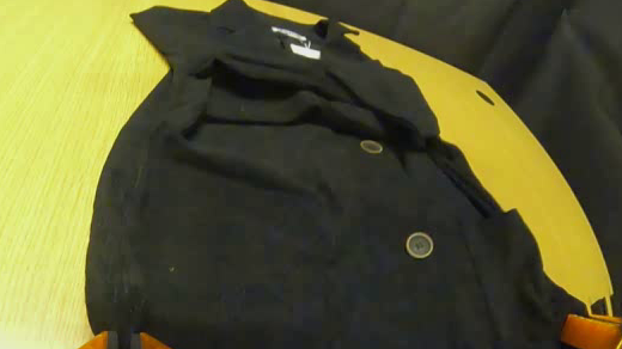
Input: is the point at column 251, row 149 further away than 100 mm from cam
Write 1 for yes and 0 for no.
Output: 1
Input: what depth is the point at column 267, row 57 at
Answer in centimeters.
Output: 33.1 cm
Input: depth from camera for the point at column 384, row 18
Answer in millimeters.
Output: 814 mm
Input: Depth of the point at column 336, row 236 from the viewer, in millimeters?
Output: 241 mm
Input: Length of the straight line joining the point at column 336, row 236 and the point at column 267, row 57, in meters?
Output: 0.191 m
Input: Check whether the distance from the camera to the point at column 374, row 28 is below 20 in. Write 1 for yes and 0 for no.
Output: 0
